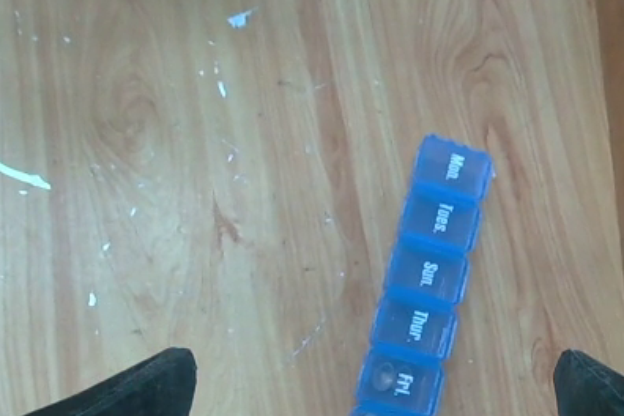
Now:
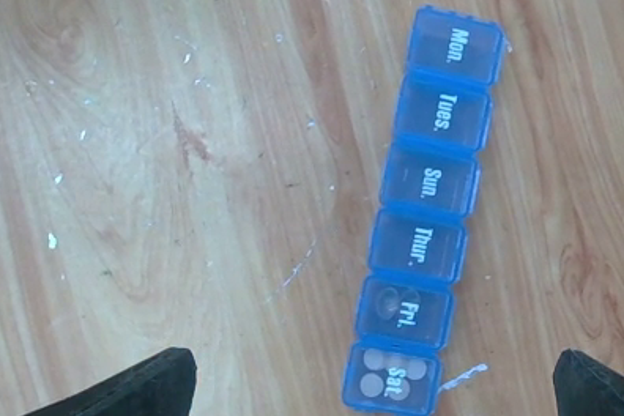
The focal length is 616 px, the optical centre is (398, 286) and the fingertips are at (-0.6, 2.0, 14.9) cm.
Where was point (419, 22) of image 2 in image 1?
[425, 146]
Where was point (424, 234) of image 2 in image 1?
[421, 316]
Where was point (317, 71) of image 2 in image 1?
[337, 179]
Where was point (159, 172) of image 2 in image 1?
[195, 249]
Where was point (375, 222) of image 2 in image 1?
[379, 305]
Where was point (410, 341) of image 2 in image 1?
[404, 408]
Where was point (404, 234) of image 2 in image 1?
[404, 315]
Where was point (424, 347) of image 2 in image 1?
[416, 414]
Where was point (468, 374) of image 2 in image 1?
out of view
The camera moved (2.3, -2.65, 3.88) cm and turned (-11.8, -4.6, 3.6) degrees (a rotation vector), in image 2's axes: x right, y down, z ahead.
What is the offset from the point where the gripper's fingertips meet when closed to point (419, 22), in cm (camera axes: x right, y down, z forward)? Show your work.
Match in image 1: (425, 146)
Lens distortion: small
Without the rotation = (425, 146) rotated by (11.8, 4.6, -3.6) degrees = (465, -1)
Disparity in x = 465 - 419 = 46 px
Pixels from centre = 465 - 398 = 67 px
Depth = (focal length × move right - pixels from centre × move ahead) / disparity = (616 × 2.3 - 67 × 3.88) / 46 = (1416.8 - 259.96) / 46 = 1156.84 / 46 = 25.1 cm
Right of the camera = (x - centre x) × depth / focal length = (419 - 398) × 25.1 / 616 = 0.9 cm
Down from the camera = (y - centre y) × depth / focal length = (22 - 286) × 25.1 / 616 = -10.8 cm
Offset = (right, down, depth) - fingertips = (0.9, -10.8, 25.1) - (-0.6, 2.0, 14.9) = (1.5, -12.8, 10.2) cm
Between the fingers? no
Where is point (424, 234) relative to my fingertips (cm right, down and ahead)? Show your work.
Match in image 1: (421, 316)
Lens distortion: small
Without the rotation = (421, 316) rotated by (11.8, 4.6, -3.6) degrees = (469, 185)
Disparity in y = 185 - 234 = -49 px
Pixels from centre = 185 - 286 = -101 px
Depth = (focal length × move down - pixels from centre × move ahead) / disparity = (616 × (-2.65) - (-101) × 3.88) / (-49) = (-1632.4 - (-391.88)) / (-49) = -1240.52 / (-49) = 25.3 cm
Right of the camera = (x - centre x) × depth / focal length = (424 - 398) × 25.3 / 616 = 1.1 cm
Down from the camera = (y - centre y) × depth / focal length = (234 - 286) × 25.3 / 616 = -2.1 cm
Offset = (right, down, depth) - fingertips = (1.1, -2.1, 25.3) - (-0.6, 2.0, 14.9) = (1.7, -4.1, 10.4) cm
Between the fingers? no
